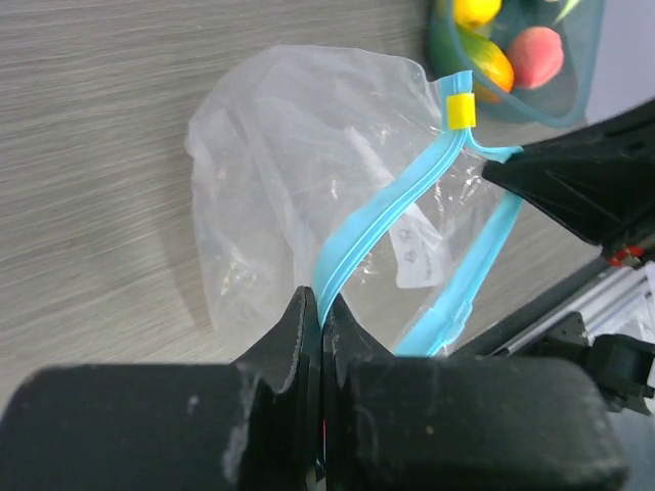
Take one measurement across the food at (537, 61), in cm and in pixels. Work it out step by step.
Real size ~ 7.4 cm
Opposite edges: (529, 28), (544, 84)
Size in the image = sqrt((544 - 529)**2 + (84 - 28)**2) = 58 px
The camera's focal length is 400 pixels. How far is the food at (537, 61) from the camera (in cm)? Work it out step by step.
Depth = focal length * real size / size in the image = 400 * 7.4 / 58 = 51.0 cm
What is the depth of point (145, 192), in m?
0.360
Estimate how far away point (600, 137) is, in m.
0.207
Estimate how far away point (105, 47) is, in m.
0.349
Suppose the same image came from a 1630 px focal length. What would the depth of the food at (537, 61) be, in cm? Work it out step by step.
Depth = focal length * real size / size in the image = 1630 * 7.4 / 58 = 208.0 cm
